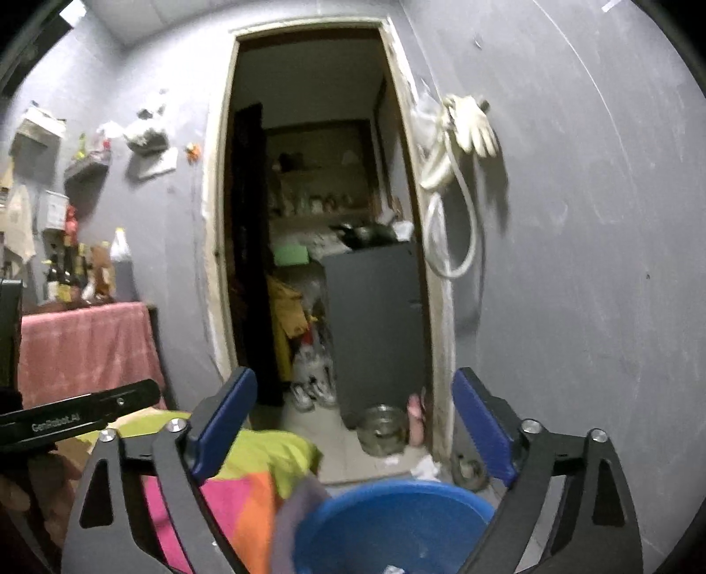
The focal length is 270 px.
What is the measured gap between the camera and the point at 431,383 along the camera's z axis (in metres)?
0.899

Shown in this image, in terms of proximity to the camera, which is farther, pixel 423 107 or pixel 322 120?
pixel 322 120

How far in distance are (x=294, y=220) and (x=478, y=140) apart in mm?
1675

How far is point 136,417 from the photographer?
1.218 ft

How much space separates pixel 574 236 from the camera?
0.375 m

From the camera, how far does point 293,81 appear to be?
1.354 metres

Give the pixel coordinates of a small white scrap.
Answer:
(391, 570)

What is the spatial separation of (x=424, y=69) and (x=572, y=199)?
0.823m

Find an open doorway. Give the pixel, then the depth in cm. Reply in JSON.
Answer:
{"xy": [318, 221], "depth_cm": 203.9}

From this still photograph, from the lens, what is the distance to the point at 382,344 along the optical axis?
1.190 meters

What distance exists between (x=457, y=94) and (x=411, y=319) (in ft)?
3.101

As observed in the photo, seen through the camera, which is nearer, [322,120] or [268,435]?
[268,435]

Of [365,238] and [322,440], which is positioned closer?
[322,440]

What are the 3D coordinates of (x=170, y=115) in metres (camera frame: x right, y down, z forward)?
(-0.700, -0.697, 0.705)

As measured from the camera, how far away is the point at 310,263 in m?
1.953

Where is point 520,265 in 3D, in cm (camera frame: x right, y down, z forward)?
(41.9, -7.2, 57.2)

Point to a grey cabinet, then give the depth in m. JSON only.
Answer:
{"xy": [375, 327], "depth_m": 1.185}

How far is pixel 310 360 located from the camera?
5.515 feet

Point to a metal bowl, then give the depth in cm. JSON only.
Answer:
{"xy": [382, 431], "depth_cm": 99.1}

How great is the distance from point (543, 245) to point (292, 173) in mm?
1974

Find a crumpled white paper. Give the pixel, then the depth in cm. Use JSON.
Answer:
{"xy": [426, 470], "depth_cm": 83.0}

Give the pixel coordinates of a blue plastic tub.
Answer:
(397,526)

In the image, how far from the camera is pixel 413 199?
90.2cm
